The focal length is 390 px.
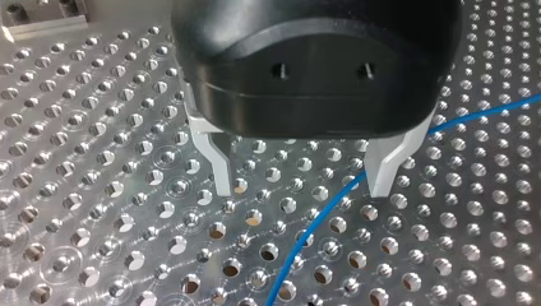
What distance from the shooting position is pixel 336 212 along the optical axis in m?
0.208

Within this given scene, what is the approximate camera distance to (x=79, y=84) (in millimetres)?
230

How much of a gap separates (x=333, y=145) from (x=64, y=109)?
15.6cm

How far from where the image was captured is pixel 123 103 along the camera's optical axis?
0.227 m

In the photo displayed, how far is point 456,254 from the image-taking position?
0.670 feet

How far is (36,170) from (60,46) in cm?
9.2

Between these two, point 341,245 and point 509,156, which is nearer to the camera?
point 341,245

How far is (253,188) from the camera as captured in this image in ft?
0.687

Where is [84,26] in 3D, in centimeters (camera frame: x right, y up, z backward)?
(-12.5, 9.2, -25.6)

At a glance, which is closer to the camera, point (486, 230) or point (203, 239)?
point (203, 239)

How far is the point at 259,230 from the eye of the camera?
7.76 inches

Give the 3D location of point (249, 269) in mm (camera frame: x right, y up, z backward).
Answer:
(-12, -50, -186)

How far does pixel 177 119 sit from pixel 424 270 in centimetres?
15.8

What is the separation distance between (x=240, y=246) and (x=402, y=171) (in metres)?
0.105

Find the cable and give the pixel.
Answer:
(317, 223)

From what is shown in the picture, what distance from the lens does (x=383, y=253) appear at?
199 mm

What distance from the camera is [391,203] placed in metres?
0.215

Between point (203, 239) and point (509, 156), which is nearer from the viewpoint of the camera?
point (203, 239)
